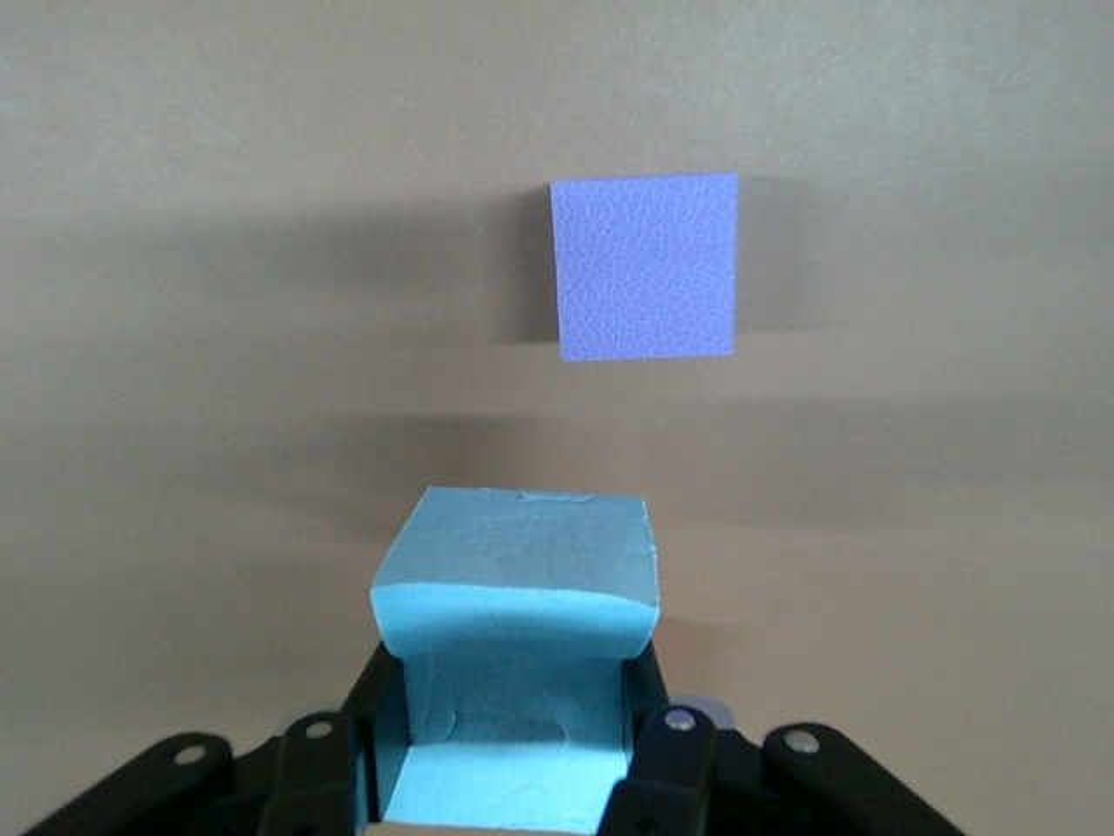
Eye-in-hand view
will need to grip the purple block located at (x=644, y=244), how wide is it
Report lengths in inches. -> 2.2 inches
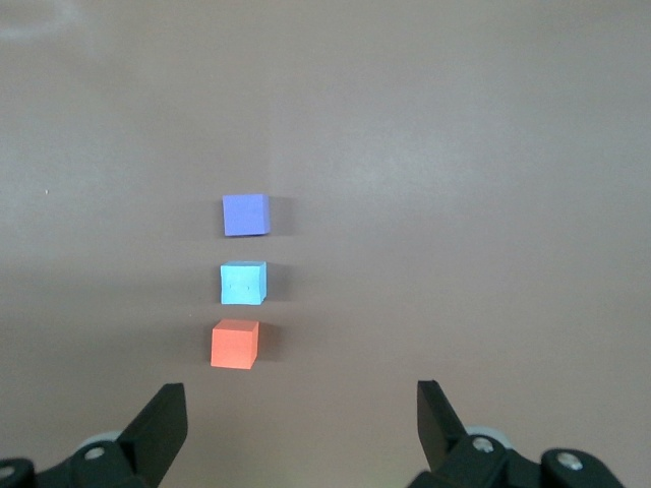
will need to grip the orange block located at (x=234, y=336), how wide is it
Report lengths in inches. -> 2.7 inches
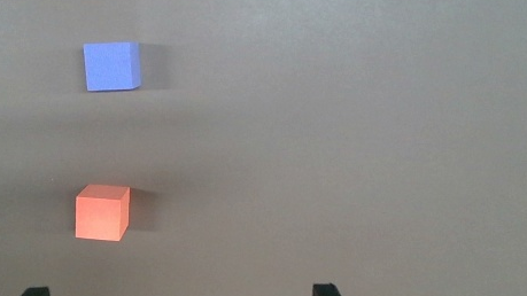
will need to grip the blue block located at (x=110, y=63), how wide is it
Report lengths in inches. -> 2.7 inches
